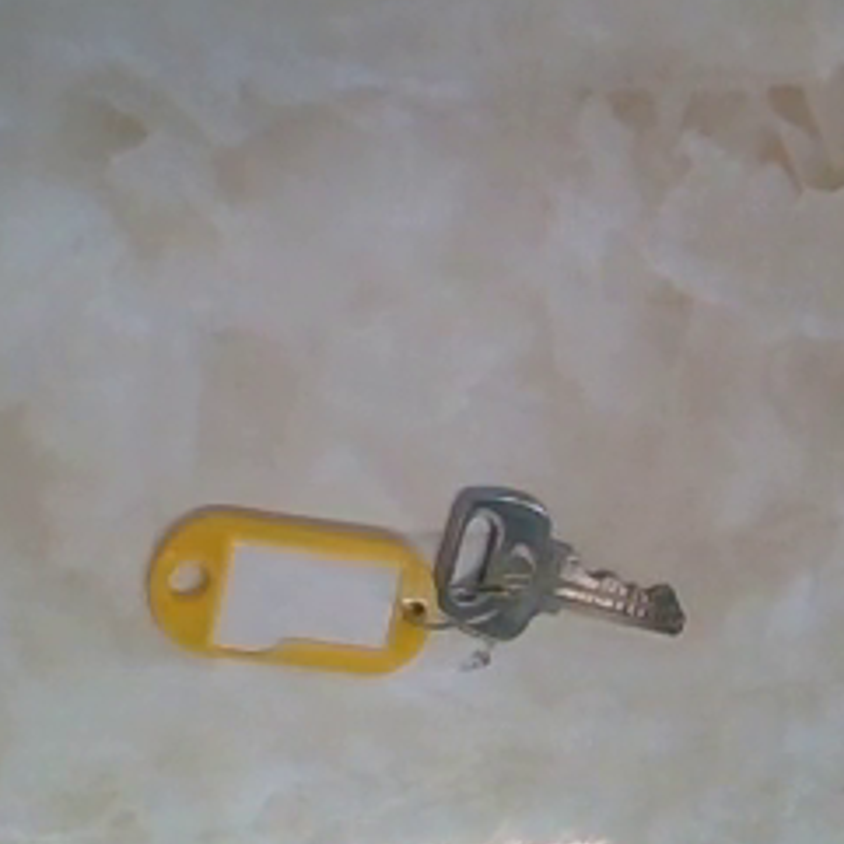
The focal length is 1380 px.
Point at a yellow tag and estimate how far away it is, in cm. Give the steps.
Pixel: (257, 586)
Edge pixels: (283, 664), (303, 518)
Span in pixels = sqrt((303 - 283)**2 + (664 - 518)**2) = 147 px
Actual span ~ 2.4 cm
Depth = focal length * actual span / span in pixels = 1380 * 2.4 / 147 = 22.5 cm
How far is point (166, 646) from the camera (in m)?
0.215
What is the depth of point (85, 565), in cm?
21.0
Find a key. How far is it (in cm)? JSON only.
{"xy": [527, 576], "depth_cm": 24.2}
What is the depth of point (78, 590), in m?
0.209
